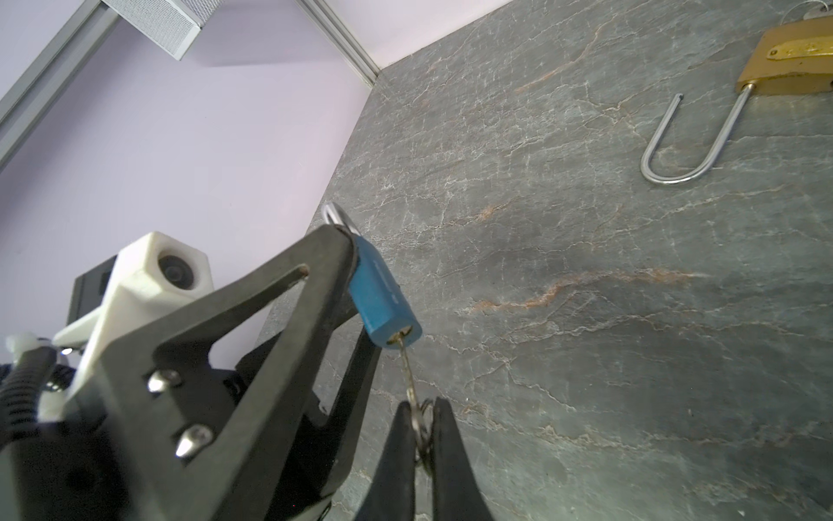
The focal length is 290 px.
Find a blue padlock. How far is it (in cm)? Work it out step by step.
Position in the image: (388, 319)
Endpoints: (349, 284), (385, 264)
Span in the image = √((385 − 349)² + (284 − 264)²) = 41 px
Real span ≈ 1.4 cm
Depth = focal length × real span / span in the image = 290 × 1.4 / 41 = 9.9 cm
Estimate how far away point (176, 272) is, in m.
0.145
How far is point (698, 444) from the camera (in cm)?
16.7
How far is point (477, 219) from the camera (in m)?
0.333
